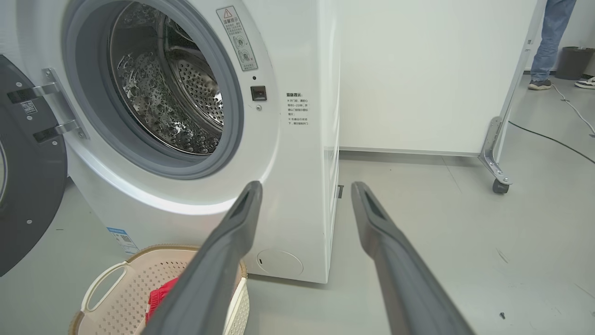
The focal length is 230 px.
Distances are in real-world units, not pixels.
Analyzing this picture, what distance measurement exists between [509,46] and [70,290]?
1.43 m

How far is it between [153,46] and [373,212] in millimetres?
786

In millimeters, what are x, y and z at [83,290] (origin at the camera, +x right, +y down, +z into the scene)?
(-564, 329, 585)

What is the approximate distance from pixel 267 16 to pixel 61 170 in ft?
1.53

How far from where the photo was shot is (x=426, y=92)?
0.81 m

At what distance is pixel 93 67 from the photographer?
1.307ft

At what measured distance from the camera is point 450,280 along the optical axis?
53.9 centimetres

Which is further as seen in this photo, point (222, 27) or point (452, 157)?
point (452, 157)

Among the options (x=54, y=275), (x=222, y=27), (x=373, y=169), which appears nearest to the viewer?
(x=222, y=27)

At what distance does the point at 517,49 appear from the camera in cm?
65.8

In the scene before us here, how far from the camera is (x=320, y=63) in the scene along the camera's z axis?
0.891 ft

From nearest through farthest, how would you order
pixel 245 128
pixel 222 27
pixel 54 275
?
1. pixel 222 27
2. pixel 245 128
3. pixel 54 275

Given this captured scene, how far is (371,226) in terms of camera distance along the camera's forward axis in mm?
80

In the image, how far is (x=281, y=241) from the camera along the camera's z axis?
467 millimetres

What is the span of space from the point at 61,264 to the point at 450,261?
1115mm

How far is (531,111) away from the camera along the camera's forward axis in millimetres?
1393

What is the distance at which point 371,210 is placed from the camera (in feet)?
0.28

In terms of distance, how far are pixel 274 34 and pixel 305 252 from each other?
0.39 m

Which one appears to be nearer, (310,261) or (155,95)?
(310,261)

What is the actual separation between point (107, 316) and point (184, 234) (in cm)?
19.6

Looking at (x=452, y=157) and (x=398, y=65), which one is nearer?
(x=398, y=65)

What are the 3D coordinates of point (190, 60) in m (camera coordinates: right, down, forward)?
(-0.320, -0.323, 0.695)

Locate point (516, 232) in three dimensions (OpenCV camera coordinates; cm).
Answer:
(63.8, 19.2, 63.9)
